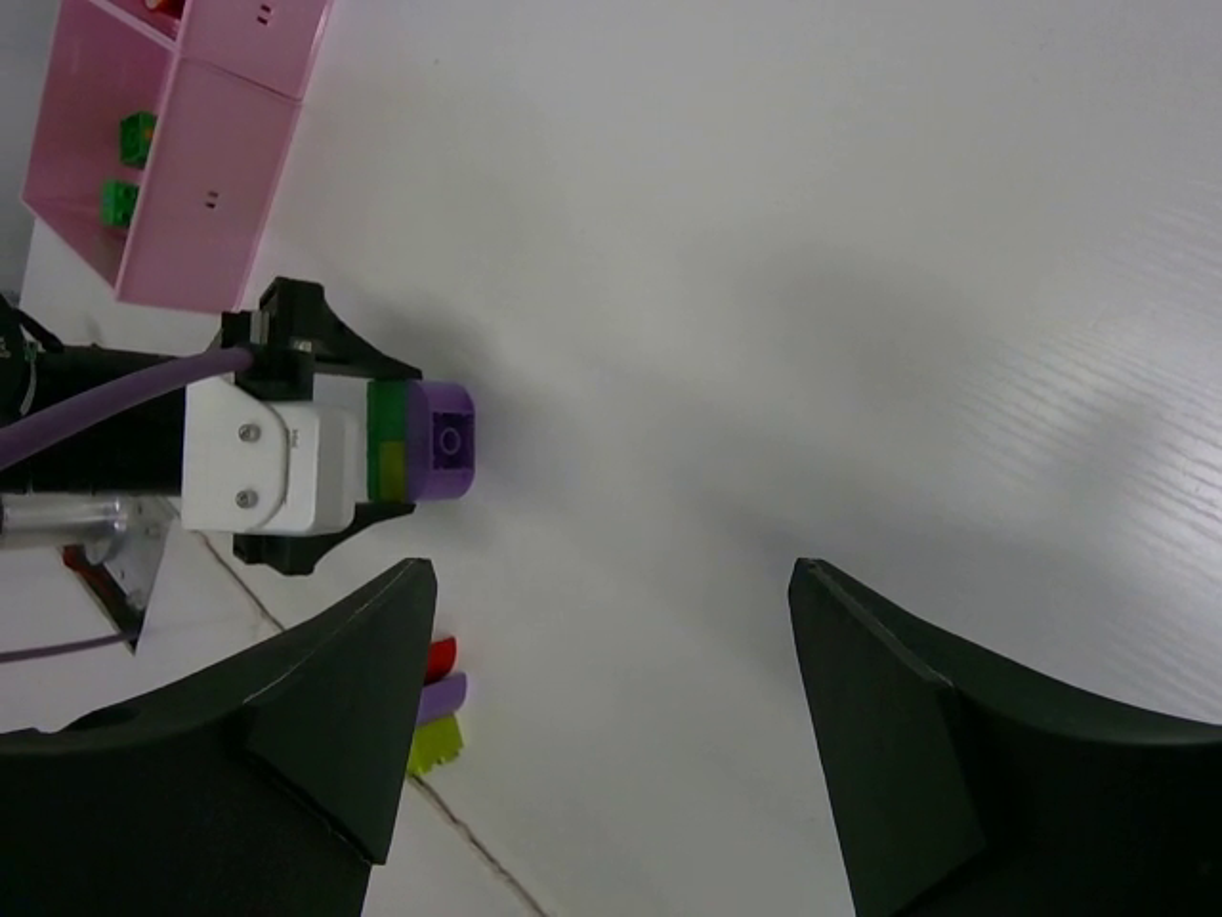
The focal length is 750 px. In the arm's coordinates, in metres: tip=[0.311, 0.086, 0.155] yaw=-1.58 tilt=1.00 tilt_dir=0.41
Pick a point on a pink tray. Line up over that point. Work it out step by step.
Pink tray: pixel (184, 256)
Where the gripper would land: (847, 529)
Error right in the image ~ -0.395 m
Error up in the image ~ 0.161 m
Image right, in the arm's axes = (cos(yaw), sin(yaw)) = (cos(-1.58), sin(-1.58)) = (-0.009, -1.000)
Image up, in the arm's axes = (-sin(yaw), cos(yaw)) = (1.000, -0.009)
Move = error right * image right + error up * image up = -0.395 * (-0.009, -1.000) + 0.161 * (1.000, -0.009) = (0.165, 0.394) m
New position = tip + move = (0.311, 0.086) + (0.165, 0.394) = (0.476, 0.480) m
Length of the move = sqrt(0.165**2 + 0.394**2) = 0.427 m
Lined up before moving (within 0.02 m)? 0.427 >= 0.02, so no
